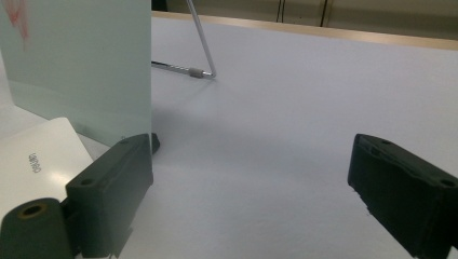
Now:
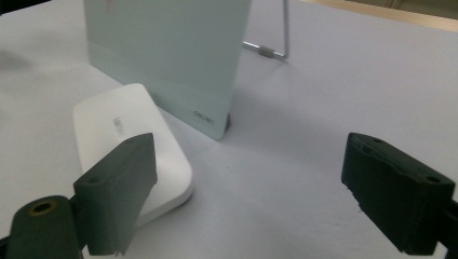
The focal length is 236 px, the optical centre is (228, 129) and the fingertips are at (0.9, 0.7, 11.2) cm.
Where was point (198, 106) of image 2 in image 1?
[121, 129]
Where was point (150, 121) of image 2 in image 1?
[70, 152]
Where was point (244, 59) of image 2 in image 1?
[173, 81]
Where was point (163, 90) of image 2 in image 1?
[88, 119]
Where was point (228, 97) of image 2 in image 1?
[147, 115]
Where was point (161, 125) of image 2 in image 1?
[83, 155]
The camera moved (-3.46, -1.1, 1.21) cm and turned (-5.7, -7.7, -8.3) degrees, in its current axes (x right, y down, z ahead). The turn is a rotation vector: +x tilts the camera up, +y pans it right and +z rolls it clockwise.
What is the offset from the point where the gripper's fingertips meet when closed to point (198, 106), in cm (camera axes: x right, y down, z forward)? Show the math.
Same point in image 1: (121, 129)
Lens distortion: small
With the camera's turn undone = (121, 129) rotated by (5.7, 7.7, 8.3) degrees = (159, 93)
Shift in x = 159 − 198 = -39 px
Pixels from centre = 159 − 228 = -69 px
Depth = (focal length × move right − pixels from centre × move ahead) ÷ shift = (236 × (-3.46) − (-69) × 1.21) ÷ (-39) = (-816.56 − (-83.49)) ÷ (-39) = -733.07 ÷ (-39) = 18.8 cm
Right of the camera = (x − centre x) × depth ÷ focal length = (198 − 228) × 18.8 ÷ 236 = -2.4 cm
Down from the camera = (y − centre y) × depth ÷ focal length = (106 − 129) × 18.8 ÷ 236 = -1.8 cm
Offset = (right, down, depth) − fingertips = (-2.4, -1.8, 18.8) − (0.9, 0.7, 11.2) = (-3.3, -2.5, 7.6) cm
Between the fingers? no
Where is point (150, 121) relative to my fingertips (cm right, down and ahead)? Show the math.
Same point in image 1: (70, 152)
Lens distortion: small
With the camera's turn undone = (70, 152) rotated by (5.7, 7.7, 8.3) degrees = (112, 109)
Shift in x = 112 − 150 = -38 px
Pixels from centre = 112 − 228 = -116 px
Depth = (focal length × move right − pixels from centre × move ahead) ÷ shift = (236 × (-3.46) − (-116) × 1.21) ÷ (-38) = (-816.56 − (-140.36)) ÷ (-38) = -676.2 ÷ (-38) = 17.8 cm
Right of the camera = (x − centre x) × depth ÷ focal length = (150 − 228) × 17.8 ÷ 236 = -5.9 cm
Down from the camera = (y − centre y) × depth ÷ focal length = (121 − 129) × 17.8 ÷ 236 = -0.6 cm
Offset = (right, down, depth) − fingertips = (-5.9, -0.6, 17.8) − (0.9, 0.7, 11.2) = (-6.8, -1.3, 6.6) cm
Between the fingers? no
